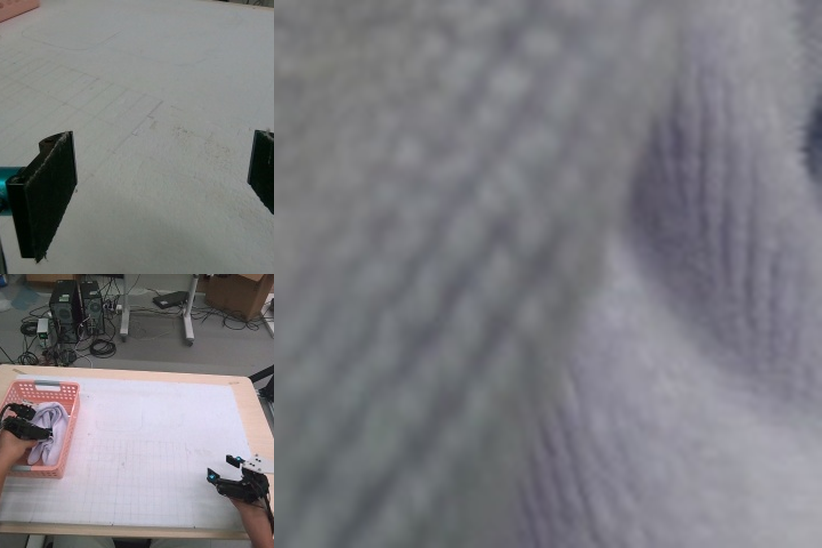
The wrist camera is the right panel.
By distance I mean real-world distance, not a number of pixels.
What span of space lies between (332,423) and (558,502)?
0.052 ft

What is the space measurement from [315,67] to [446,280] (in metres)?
0.016

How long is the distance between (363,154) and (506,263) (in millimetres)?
11

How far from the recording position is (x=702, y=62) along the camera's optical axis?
0.069 meters

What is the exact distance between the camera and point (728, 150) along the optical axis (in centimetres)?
6.9

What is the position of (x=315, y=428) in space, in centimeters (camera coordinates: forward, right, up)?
(5.2, -1.3, -0.9)

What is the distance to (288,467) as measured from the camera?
51mm

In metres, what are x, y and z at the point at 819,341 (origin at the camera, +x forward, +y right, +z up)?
(0.073, 0.018, -0.005)

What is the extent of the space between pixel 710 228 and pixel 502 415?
0.071ft

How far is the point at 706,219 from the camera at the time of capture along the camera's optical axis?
0.069 m

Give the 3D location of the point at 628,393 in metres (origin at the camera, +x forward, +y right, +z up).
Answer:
(0.063, 0.005, -0.008)

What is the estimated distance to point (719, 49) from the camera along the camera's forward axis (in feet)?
0.226

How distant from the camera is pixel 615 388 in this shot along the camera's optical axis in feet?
0.206

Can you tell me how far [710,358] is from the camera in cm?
7.0

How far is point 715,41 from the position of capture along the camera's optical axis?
6.9 centimetres

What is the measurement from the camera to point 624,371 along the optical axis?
0.209 ft
